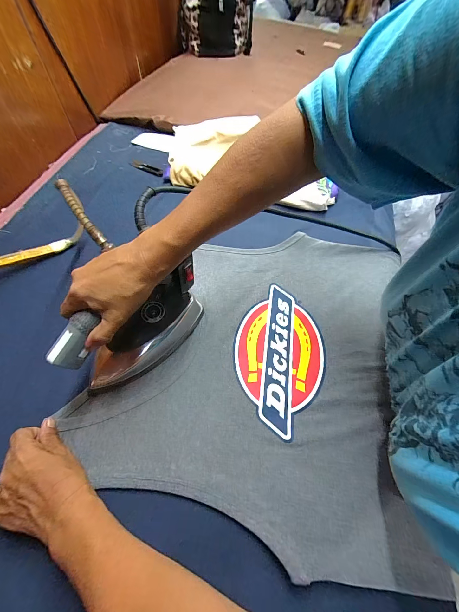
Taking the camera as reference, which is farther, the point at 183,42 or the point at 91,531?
the point at 183,42

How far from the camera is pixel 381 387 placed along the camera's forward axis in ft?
1.160

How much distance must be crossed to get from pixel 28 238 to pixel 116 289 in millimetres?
377

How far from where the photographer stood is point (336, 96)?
0.187 metres

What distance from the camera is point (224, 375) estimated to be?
1.178ft

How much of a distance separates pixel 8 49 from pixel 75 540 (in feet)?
2.635

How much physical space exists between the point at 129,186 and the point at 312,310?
50.2 centimetres

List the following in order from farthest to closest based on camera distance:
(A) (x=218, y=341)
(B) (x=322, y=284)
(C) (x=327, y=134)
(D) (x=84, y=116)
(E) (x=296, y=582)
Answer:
(D) (x=84, y=116), (B) (x=322, y=284), (A) (x=218, y=341), (E) (x=296, y=582), (C) (x=327, y=134)

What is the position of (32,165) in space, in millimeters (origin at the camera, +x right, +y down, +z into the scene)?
(-452, -323, 574)

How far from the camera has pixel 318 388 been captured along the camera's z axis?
1.158 ft

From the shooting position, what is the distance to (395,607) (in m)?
0.237

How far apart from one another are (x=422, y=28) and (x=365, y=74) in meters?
0.033

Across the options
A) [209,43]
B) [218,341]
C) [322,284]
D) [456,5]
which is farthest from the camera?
[209,43]

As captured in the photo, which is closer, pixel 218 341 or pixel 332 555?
pixel 332 555

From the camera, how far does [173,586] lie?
183 millimetres

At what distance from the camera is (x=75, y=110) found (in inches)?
25.44

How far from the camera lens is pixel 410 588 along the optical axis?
0.251m

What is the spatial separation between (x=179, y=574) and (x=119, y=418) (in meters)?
0.176

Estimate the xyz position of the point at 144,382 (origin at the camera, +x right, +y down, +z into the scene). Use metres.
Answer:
(-0.119, 0.107, 0.349)

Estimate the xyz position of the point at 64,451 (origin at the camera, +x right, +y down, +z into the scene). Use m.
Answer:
(-0.189, 0.166, 0.285)

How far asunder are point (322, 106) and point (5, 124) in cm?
64.8

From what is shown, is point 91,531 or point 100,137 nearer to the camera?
point 91,531

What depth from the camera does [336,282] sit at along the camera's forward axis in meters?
0.452
